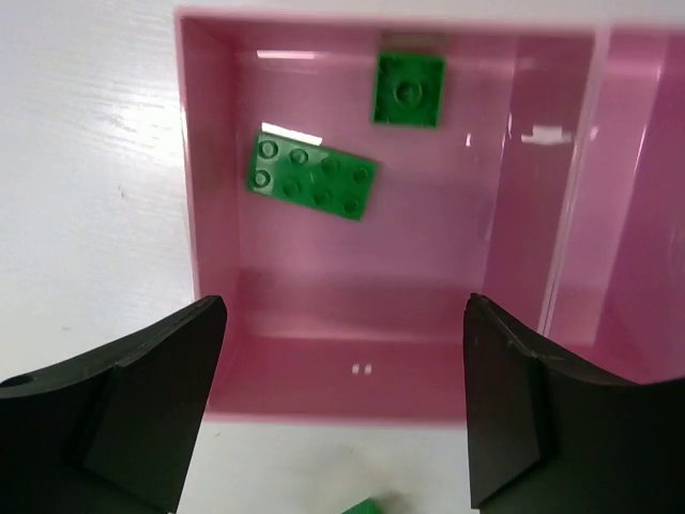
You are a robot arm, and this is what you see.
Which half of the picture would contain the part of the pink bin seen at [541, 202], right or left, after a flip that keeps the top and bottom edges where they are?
Left
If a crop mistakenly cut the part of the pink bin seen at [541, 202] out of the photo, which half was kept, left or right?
Left
